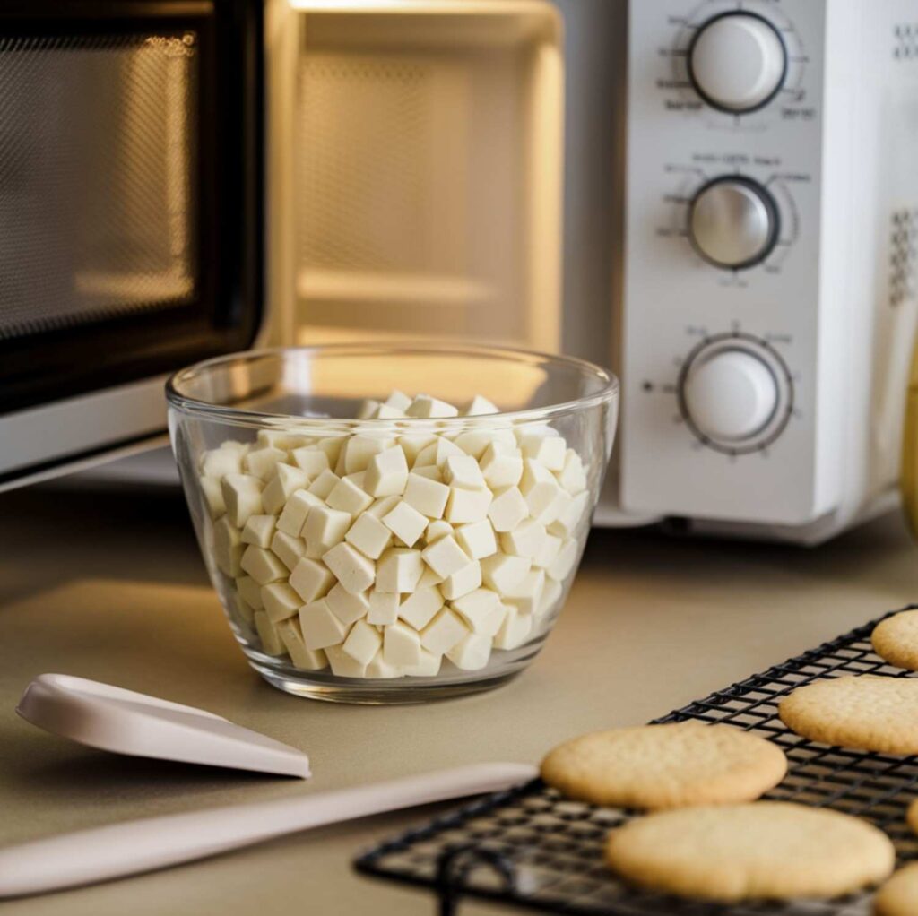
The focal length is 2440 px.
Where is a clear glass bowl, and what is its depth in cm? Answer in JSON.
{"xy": [324, 420], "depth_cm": 94.1}
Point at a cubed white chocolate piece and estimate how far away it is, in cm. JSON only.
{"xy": [241, 497], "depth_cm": 95.2}
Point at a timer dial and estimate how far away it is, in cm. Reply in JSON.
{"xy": [737, 62], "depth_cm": 103.7}
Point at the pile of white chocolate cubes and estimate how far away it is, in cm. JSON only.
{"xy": [395, 538], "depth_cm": 93.4}
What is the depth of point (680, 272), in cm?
107.8
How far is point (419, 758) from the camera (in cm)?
90.4
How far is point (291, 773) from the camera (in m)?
0.881
